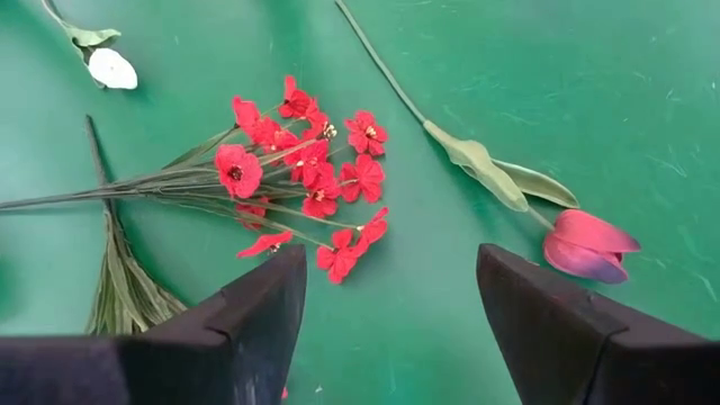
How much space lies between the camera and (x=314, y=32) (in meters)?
0.338

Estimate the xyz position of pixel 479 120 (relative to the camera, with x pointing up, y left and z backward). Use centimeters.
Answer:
(6.0, -9.3, -27.8)

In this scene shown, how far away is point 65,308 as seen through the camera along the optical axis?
263mm

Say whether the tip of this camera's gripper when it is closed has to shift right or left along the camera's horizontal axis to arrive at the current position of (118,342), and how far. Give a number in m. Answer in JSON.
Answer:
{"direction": "left", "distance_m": 0.034}

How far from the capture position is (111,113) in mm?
333

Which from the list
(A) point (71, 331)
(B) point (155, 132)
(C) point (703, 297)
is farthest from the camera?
(B) point (155, 132)

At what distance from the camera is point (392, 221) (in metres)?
0.256

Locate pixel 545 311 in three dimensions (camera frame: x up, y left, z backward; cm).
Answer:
(-2.3, -3.9, -7.6)

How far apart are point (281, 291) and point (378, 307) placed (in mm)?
167

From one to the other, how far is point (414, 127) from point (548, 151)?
9.8cm

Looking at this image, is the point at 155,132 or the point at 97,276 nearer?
the point at 97,276

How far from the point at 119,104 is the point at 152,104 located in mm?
34

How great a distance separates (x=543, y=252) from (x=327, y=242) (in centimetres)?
13.8

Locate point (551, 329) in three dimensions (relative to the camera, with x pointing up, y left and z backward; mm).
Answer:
(-26, -40, -74)

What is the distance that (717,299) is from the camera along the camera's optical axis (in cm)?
21.2

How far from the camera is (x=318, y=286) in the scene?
0.245m

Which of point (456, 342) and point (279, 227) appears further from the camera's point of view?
point (279, 227)

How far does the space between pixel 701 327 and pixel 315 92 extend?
30.2 centimetres

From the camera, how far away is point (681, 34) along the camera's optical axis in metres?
0.285

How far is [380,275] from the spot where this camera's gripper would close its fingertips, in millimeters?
137

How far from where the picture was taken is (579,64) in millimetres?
287

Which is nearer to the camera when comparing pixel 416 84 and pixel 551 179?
pixel 551 179

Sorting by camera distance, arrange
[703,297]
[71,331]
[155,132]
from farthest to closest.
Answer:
1. [155,132]
2. [71,331]
3. [703,297]

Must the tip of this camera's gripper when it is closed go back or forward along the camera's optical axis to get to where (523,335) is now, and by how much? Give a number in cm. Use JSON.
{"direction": "back", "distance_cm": 2.5}

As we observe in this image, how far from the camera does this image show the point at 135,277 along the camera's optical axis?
251 millimetres

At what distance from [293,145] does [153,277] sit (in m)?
0.141

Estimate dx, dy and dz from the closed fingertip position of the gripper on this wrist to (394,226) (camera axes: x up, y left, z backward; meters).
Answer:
(-0.001, -0.015, -0.145)
